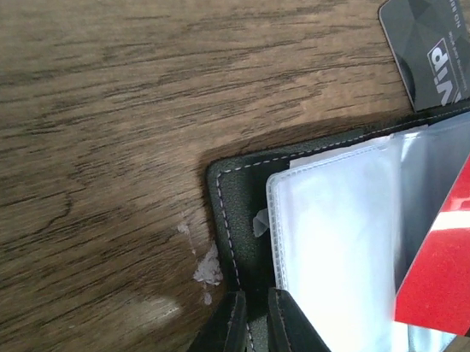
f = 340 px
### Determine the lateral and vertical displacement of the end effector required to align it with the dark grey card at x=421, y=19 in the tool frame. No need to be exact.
3 inches to the right, then 3 inches up

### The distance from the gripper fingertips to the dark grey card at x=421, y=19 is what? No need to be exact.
5 inches

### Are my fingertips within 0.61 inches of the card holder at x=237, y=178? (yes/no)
no

